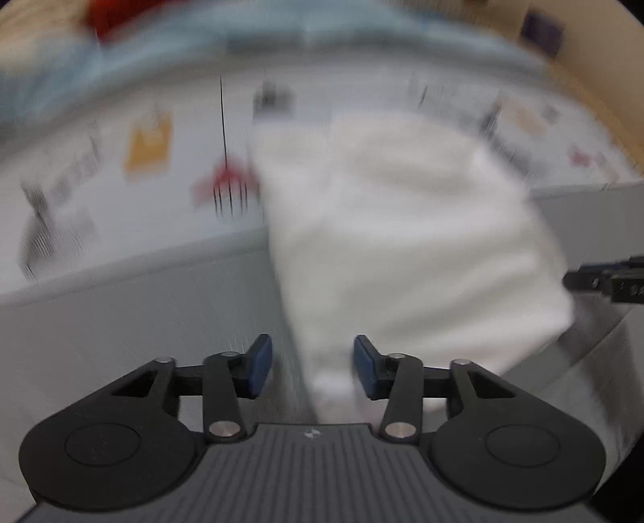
How far away does the spot at pixel [108, 295] sit from the point where this was shot? Round it.
Answer:
approx. 21 cm
What depth does the camera see the spot at pixel [250, 93] at? Round it.
Answer:
approx. 36 cm
Of the spot at pixel [481, 289] and the spot at pixel [73, 227], is the latter farther from the camera? (yes/no)
Answer:
yes
What is the distance between the camera and the spot at pixel [541, 345]? Round it.
Answer:
approx. 17 cm
Let me know the depth of the spot at pixel [146, 431]. Round it.
Answer:
approx. 5 cm
Distance of the spot at pixel [472, 319] from the lens? Round it.
Answer:
approx. 18 cm
Give me the direct distance from the spot at pixel [472, 319] to the spot at pixel [73, 227]. Round it.
Answer:
approx. 37 cm
